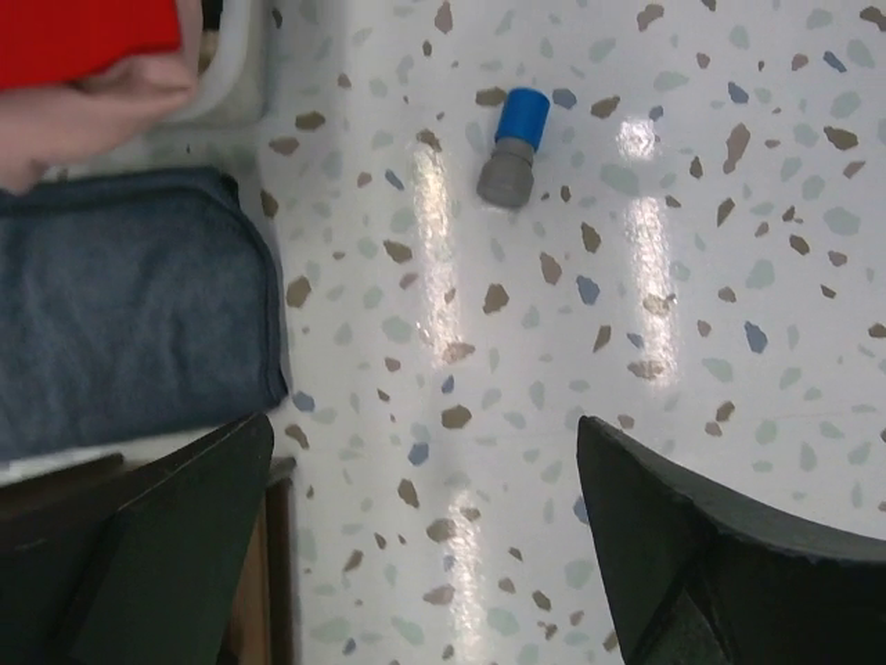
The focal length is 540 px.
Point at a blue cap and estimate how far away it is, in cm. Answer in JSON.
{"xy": [523, 114], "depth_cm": 31.4}
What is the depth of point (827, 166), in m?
0.320
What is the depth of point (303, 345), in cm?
35.1
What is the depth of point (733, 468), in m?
0.320
